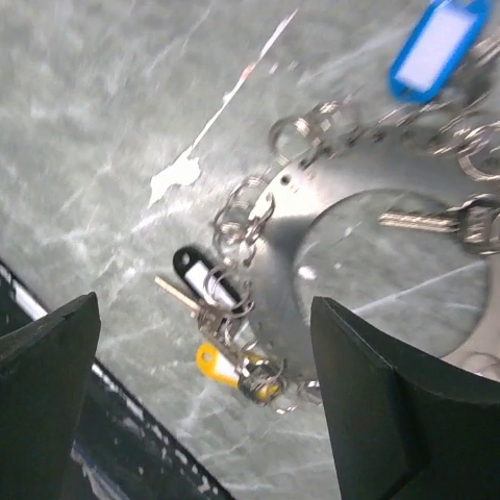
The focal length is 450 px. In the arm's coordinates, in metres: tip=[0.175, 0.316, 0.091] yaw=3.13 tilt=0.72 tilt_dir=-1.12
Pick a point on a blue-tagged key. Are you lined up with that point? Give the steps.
Blue-tagged key: at (446, 31)
Going straight down, the gripper lands at: (272, 249)
Error right in the image ≈ 0.069 m
Error up in the image ≈ 0.094 m
Image right, in the arm's axes = (cos(yaw), sin(yaw)) = (cos(3.13), sin(3.13)) = (-1.000, 0.012)
Image up, in the arm's axes = (-sin(yaw), cos(yaw)) = (-0.012, -1.000)
Move = error right × image right + error up × image up = 0.069 × (-1.000, 0.012) + 0.094 × (-0.012, -1.000) = (-0.070, -0.093) m
Target = tip + move = (0.175, 0.316) + (-0.070, -0.093) = (0.105, 0.223) m
Length of the move = √((-0.070)² + (-0.093)²) = 0.116 m
Lined up (within 0.02 m)? 0.116 ≥ 0.02, so no
